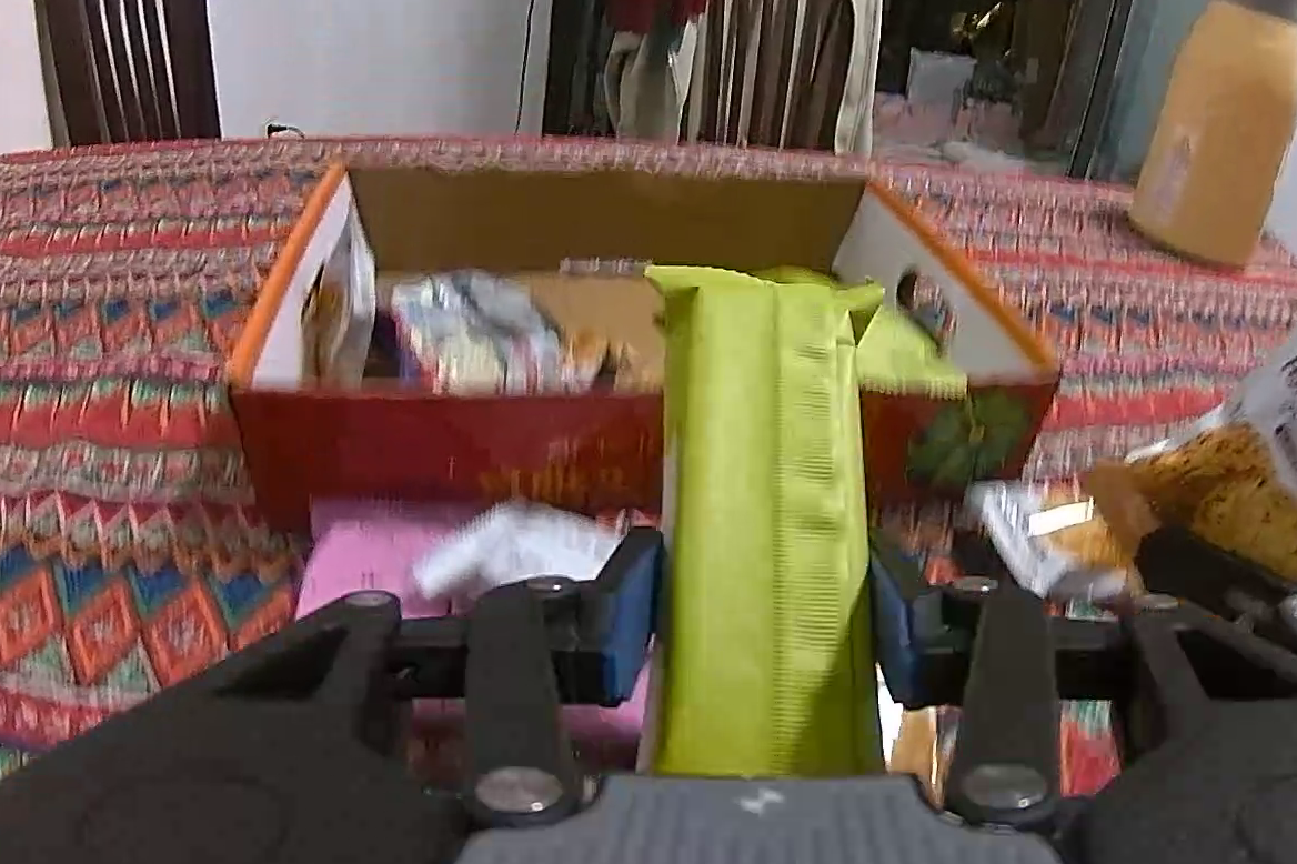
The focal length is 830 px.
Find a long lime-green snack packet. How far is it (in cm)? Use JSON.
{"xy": [766, 687], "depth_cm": 11.9}
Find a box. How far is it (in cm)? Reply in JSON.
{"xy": [378, 436], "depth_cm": 26.2}
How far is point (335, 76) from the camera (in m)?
1.681
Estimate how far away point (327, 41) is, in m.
1.636
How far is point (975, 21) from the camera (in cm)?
376.0
